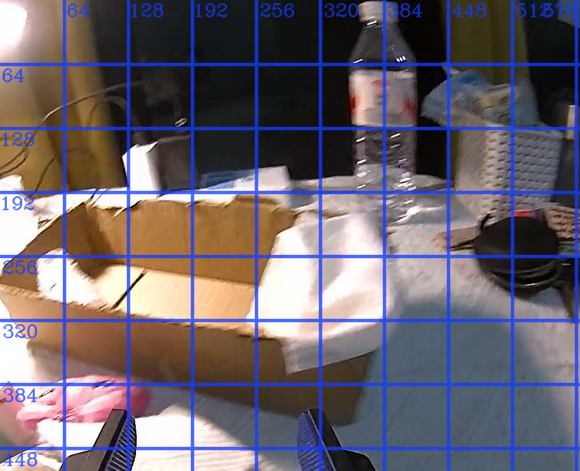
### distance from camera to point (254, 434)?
201 millimetres

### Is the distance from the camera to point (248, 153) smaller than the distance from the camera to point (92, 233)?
no

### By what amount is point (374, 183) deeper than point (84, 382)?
214 millimetres

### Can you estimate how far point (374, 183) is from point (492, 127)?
144 millimetres

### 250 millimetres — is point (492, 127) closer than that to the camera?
no

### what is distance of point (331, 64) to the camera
882 millimetres

